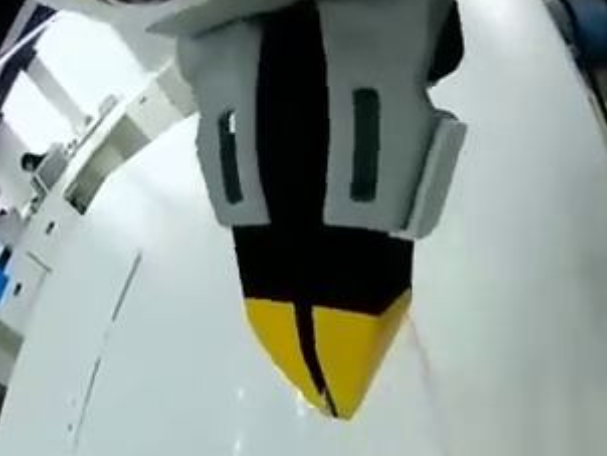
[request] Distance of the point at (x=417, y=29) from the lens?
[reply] 8.7 centimeters
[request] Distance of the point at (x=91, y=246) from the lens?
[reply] 89.6 centimeters
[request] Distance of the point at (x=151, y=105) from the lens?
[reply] 322.2 centimeters
